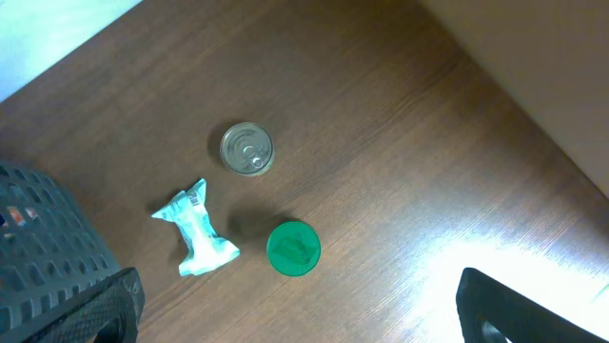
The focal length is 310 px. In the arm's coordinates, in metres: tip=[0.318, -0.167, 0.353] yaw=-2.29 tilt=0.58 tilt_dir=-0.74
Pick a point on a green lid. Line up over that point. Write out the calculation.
Green lid: pixel (295, 246)
Spot straight below the gripper: (299, 235)
Gap right in the image ~ -0.005 m
Gap up in the image ~ -0.012 m
Image right, in the arm's axes = (cos(yaw), sin(yaw)) = (cos(-2.29), sin(-2.29)) = (-0.659, -0.752)
Image up, in the arm's axes = (-sin(yaw), cos(yaw)) = (0.752, -0.659)
Move = gap right * image right + gap up * image up = -0.005 * (-0.659, -0.752) + (-0.012) * (0.752, -0.659) = (-0.006, 0.012) m
New position = tip + move = (0.318, -0.167) + (-0.006, 0.012) = (0.312, -0.155) m
Distance to move = sqrt((-0.006)**2 + 0.012**2) = 0.013 m
Lined up already (within 0.02 m)? 0.013 < 0.02, so yes
